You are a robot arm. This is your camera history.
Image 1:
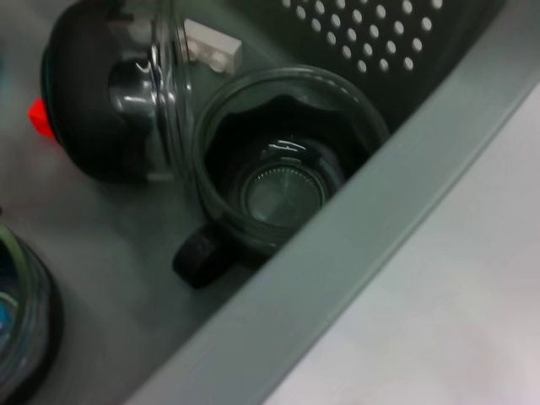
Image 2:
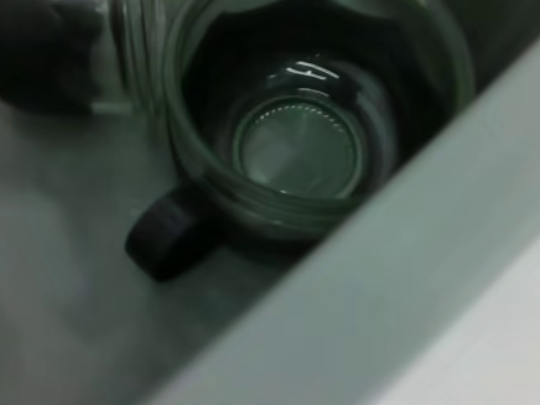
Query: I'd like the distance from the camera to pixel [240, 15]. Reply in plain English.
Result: Judging by eye, pixel [240, 15] is 20.2 cm from the camera.
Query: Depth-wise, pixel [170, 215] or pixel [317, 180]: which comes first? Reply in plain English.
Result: In the comparison between pixel [170, 215] and pixel [317, 180], the closer to the camera is pixel [170, 215].
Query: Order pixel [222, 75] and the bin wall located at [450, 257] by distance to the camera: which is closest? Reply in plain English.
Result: Between pixel [222, 75] and the bin wall located at [450, 257], the one that comes first in depth is the bin wall located at [450, 257].
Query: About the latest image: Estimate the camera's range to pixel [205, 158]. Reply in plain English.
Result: Relative to the camera, pixel [205, 158] sits at a depth of 17.2 cm.
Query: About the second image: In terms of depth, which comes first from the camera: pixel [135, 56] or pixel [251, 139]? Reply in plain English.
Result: In the comparison between pixel [135, 56] and pixel [251, 139], the closer to the camera is pixel [135, 56].
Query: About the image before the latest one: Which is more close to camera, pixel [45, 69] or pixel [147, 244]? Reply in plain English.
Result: Between pixel [45, 69] and pixel [147, 244], the one that comes first in depth is pixel [45, 69].
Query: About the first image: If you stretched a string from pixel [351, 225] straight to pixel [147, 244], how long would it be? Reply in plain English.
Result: Measured in 3D, the distance from pixel [351, 225] to pixel [147, 244] is 17.0 cm.
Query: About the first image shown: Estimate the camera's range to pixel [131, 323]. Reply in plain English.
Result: Measured from the camera, pixel [131, 323] is 20.7 cm away.
